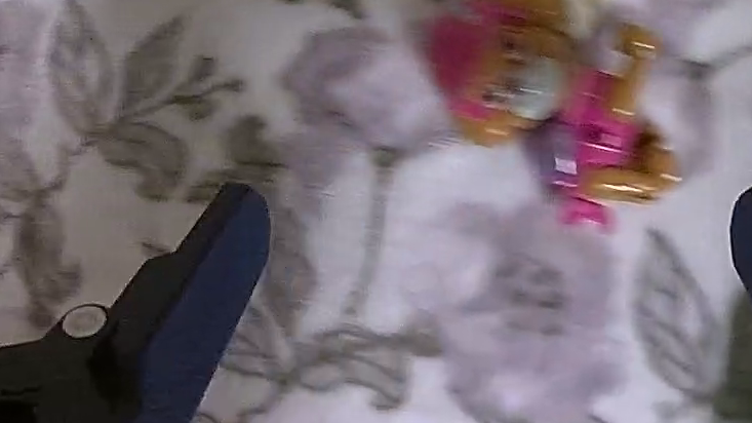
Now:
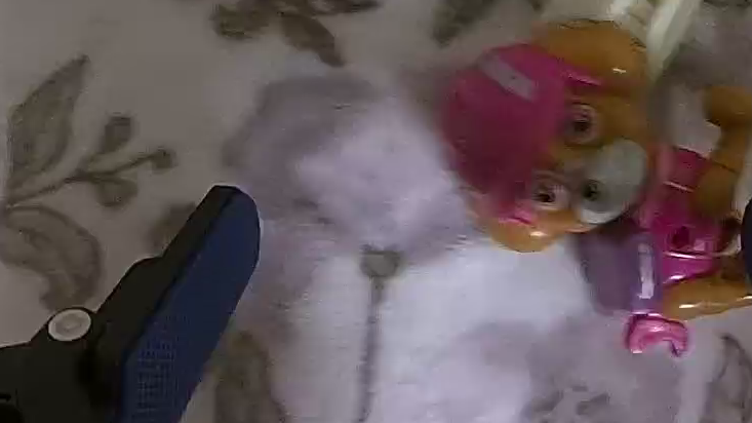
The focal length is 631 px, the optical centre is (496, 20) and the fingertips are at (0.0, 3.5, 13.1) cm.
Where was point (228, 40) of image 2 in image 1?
[284, 3]
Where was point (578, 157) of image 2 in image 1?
[515, 67]
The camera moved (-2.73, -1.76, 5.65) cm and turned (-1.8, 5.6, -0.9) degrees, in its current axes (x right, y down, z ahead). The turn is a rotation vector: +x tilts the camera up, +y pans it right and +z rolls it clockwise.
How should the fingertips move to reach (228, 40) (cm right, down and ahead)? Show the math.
Match in image 1: (284, 3)
Lens distortion: noticeable, but triangulation still works here
Corrected for the turn = (284, 3) rotated by (1.8, -5.6, 0.9) degrees = (213, -22)
Parallax in y = -22 − 40 = -62 px
Pixels from centre = -22 − 20 = -42 px
Depth = (focal length × move down − pixels from centre × move ahead) / parallax = (631 × (-1.76) − (-42) × 5.65) / (-62) = (-1110.56 − (-237.3)) / (-62) = -873.26 / (-62) = 14.1 cm
Right of the camera ≈ -6.4 cm
Down from the camera ≈ 0.5 cm
Offset = (right, down, depth) − fingertips = (-6.4, 0.5, 14.1) − (0.0, 3.5, 13.1) = (-6.4, -3.0, 1.0) cm
Is that point where the fingertips would close? no
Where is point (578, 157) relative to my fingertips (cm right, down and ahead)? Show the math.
Match in image 1: (515, 67)
Lens distortion: small
Corrected for the turn = (515, 67) rotated by (1.8, -5.6, 0.9) degrees = (453, 47)
Parallax in x = 453 − 578 = -125 px
Pixels from centre = 453 − 496 = -43 px
Depth = (focal length × move right − pixels from centre × move ahead) / parallax = (631 × (-2.73) − (-43) × 5.65) / (-125) = (-1722.63 − (-242.95)) / (-125) = -1479.68 / (-125) = 11.8 cm
Right of the camera = (x − centre x) × depth / focal length = (578 − 496) × 11.8 / 631 = 1.5 cm
Down from the camera = (y − centre y) × depth / focal length = (157 − 20) × 11.8 / 631 = 2.6 cm
Offset = (right, down, depth) − fingertips = (1.5, 2.6, 11.8) − (0.0, 3.5, 13.1) = (1.5, -0.9, -1.3) cm
Is that point where the fingertips would close? maybe
